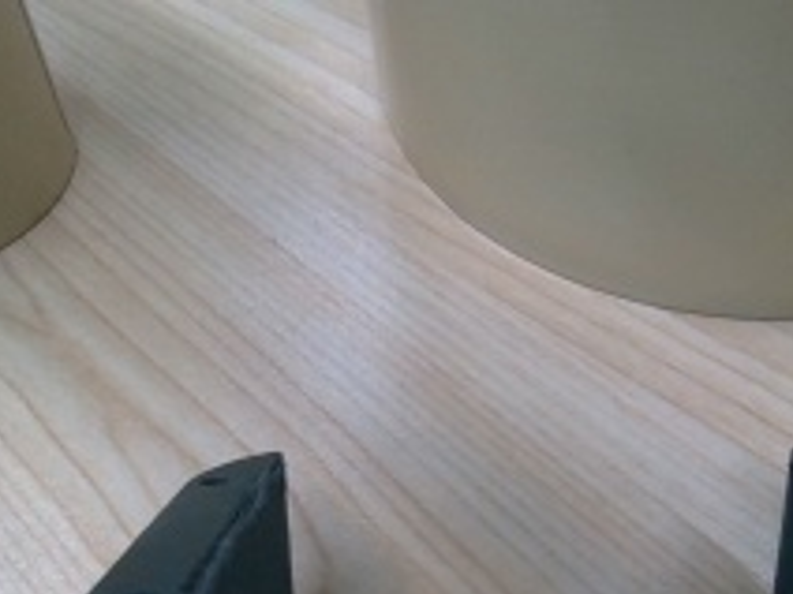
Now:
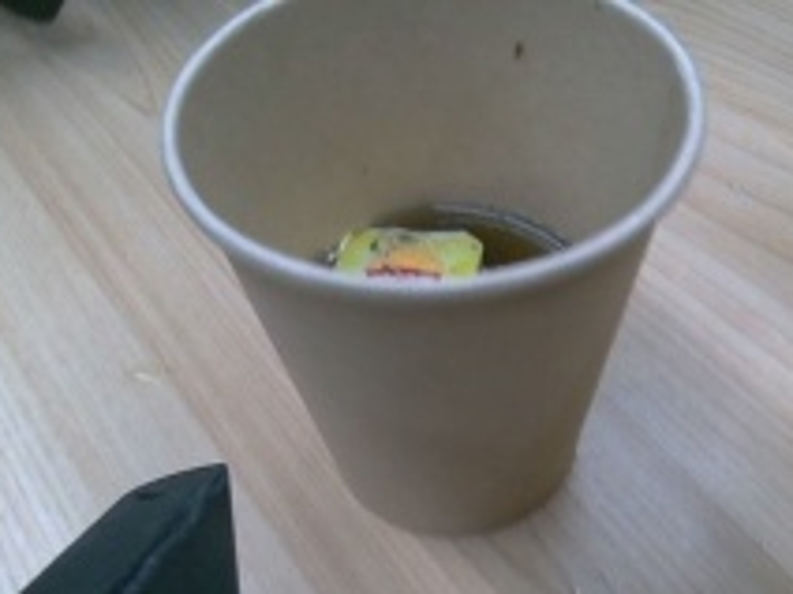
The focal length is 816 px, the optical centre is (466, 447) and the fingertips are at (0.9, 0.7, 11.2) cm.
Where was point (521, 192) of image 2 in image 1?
out of view
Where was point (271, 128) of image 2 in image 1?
out of view
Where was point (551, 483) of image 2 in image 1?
[32, 214]
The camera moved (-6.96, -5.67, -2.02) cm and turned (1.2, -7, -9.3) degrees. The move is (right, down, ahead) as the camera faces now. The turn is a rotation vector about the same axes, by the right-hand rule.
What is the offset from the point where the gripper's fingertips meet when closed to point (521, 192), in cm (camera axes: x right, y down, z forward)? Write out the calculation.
In image 1: out of view, so can't triangulate
Estimated depth ≈ 15.5 cm
Right of the camera = (x - centre x) · depth / focal length = (521 - 466) · 15.5 / 816 = 1.0 cm
Down from the camera = (y - centre y) · depth / focal length = (192 - 447) · 15.5 / 816 = -4.8 cm
Offset = (right, down, depth) - fingertips = (1.0, -4.8, 15.5) - (0.9, 0.7, 11.2) = (0.1, -5.5, 4.3) cm
Between the fingers? no
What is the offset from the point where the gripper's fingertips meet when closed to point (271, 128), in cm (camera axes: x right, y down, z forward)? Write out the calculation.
In image 1: out of view, so can't triangulate
Estimated depth ≈ 13.0 cm
Right of the camera = (x - centre x) · depth / focal length = (271 - 466) · 13.0 / 816 = -3.1 cm
Down from the camera = (y - centre y) · depth / focal length = (128 - 447) · 13.0 / 816 = -5.1 cm
Offset = (right, down, depth) - fingertips = (-3.1, -5.1, 13.0) - (0.9, 0.7, 11.2) = (-4.0, -5.8, 1.8) cm
Between the fingers? no
